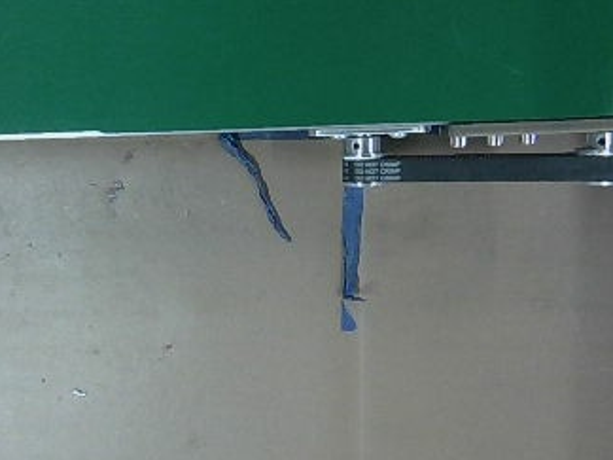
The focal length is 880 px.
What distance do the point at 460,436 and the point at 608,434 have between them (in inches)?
2.95

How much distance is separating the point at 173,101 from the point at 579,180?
0.168m

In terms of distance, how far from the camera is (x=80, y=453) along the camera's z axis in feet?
1.489

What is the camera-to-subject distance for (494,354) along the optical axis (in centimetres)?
44.6

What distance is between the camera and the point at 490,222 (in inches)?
17.12

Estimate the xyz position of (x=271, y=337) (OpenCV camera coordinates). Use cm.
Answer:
(-1.8, 5.5, 44.4)

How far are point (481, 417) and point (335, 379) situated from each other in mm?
77

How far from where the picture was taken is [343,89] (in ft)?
1.162

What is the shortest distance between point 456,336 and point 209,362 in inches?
4.97

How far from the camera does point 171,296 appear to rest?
440 mm

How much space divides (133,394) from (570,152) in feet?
0.800

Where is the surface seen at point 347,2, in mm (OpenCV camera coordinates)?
(16, -90, 351)

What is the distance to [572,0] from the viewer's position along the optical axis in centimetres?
35.2

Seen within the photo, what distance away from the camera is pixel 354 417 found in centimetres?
45.1

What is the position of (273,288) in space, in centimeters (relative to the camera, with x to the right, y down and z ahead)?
(-1.7, 2.9, 44.0)

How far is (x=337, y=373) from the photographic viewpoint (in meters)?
0.447

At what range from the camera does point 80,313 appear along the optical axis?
44.1cm

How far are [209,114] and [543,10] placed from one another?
138 mm
